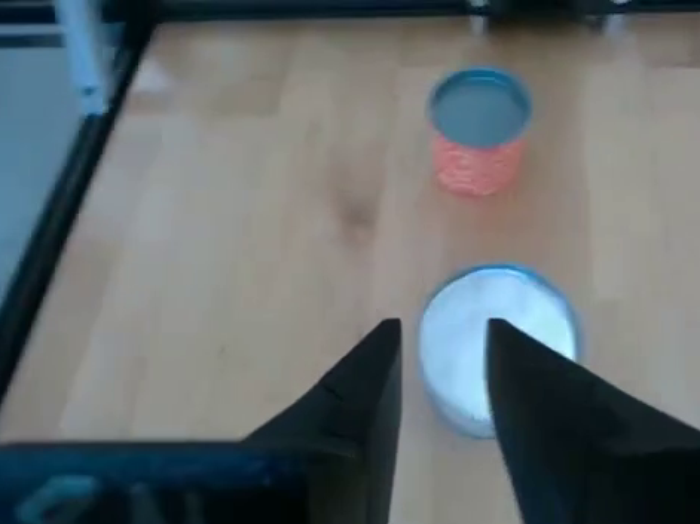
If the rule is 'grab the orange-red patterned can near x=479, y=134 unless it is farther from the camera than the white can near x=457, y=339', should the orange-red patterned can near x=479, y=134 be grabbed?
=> No.
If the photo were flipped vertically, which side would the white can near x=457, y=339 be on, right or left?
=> Right.
